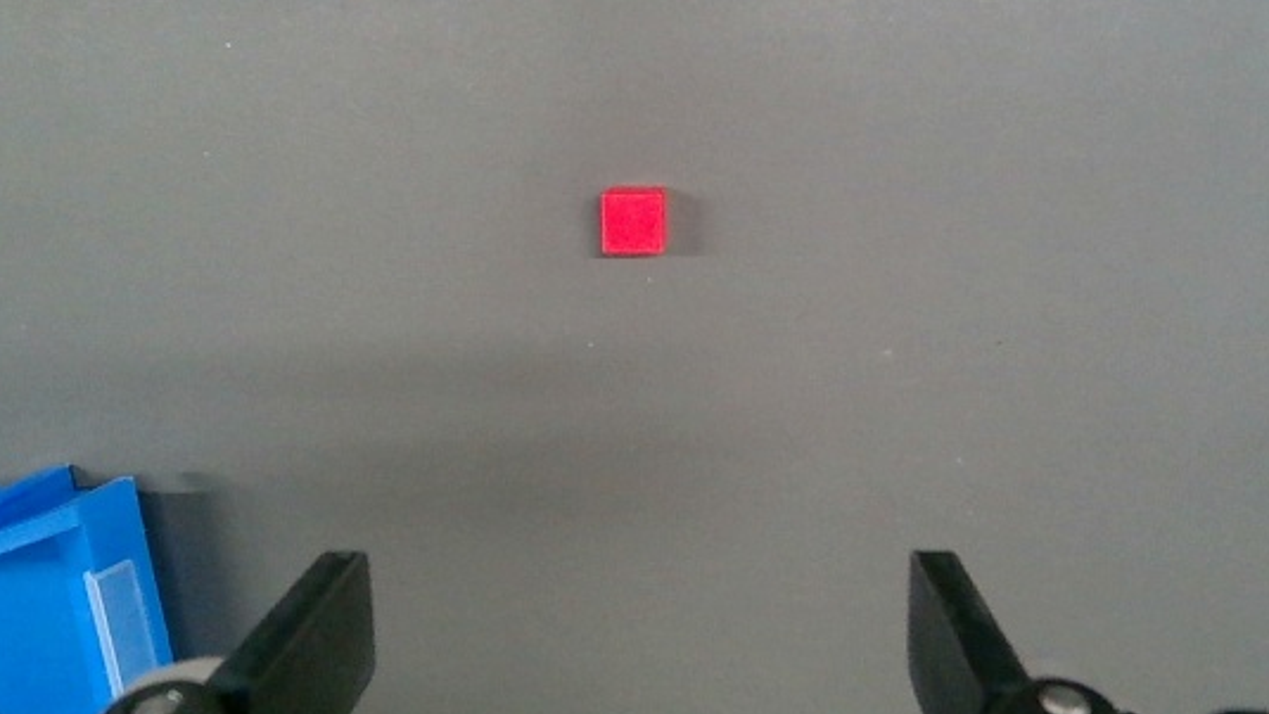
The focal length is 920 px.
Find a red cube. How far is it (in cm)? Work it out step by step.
Location: (632, 209)
Endpoints: (633, 188), (633, 255)
Size in pixels = 255 − 188 = 67 px
Actual size ≈ 4.1 cm
Distance from the camera = focal length × actual size ÷ size in pixels = 920 × 4.1 ÷ 67 = 56.3 cm
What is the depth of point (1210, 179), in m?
0.563
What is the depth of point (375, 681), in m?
0.645
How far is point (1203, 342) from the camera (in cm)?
58.1
